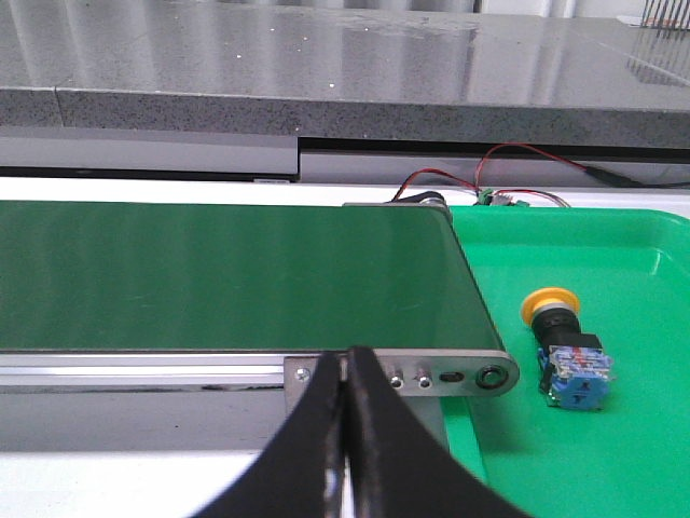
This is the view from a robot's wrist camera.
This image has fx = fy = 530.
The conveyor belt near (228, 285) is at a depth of 29.9 centimeters.
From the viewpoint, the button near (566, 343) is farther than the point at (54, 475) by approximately 5.1 centimeters.
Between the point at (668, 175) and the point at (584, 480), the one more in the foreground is the point at (584, 480).
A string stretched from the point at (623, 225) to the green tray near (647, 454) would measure 23.5 centimeters.
